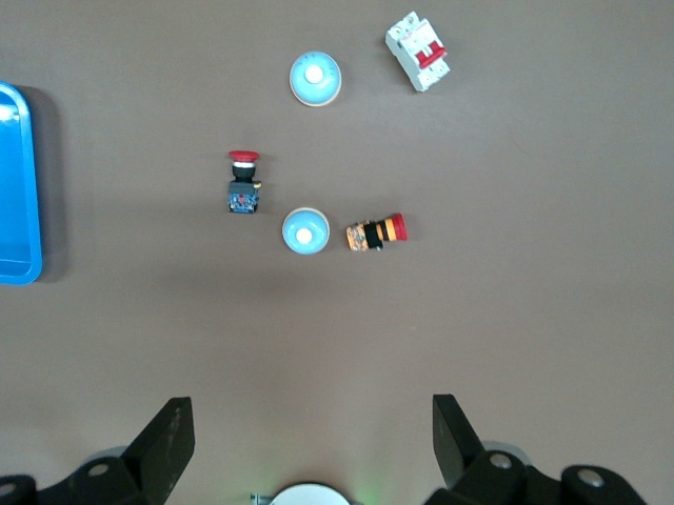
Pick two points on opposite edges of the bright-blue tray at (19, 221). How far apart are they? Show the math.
Physical size ~ 24.9 cm
Edge pixels: (21, 95), (21, 284)
Size in pixels = 284 - 95 = 189 px
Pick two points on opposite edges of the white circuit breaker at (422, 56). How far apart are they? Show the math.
Physical size ~ 7.8 cm
Edge pixels: (400, 21), (438, 80)
Size in pixels = sqrt((438 - 400)**2 + (80 - 21)**2) = 70 px
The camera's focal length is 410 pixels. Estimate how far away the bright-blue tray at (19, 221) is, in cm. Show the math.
Distance = focal length * physical size / size in pixels = 410 * 24.9 / 189 = 54.0 cm
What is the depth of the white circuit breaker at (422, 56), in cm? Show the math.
Distance = focal length * physical size / size in pixels = 410 * 7.8 / 70 = 45.7 cm
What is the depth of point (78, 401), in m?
0.63
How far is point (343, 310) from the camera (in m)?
0.59
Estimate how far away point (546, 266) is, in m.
0.57
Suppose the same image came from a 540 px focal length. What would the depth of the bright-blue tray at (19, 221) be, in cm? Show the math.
Distance = focal length * physical size / size in pixels = 540 * 24.9 / 189 = 71.1 cm
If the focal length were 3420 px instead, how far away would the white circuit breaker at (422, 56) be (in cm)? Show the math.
Distance = focal length * physical size / size in pixels = 3420 * 7.8 / 70 = 381.1 cm
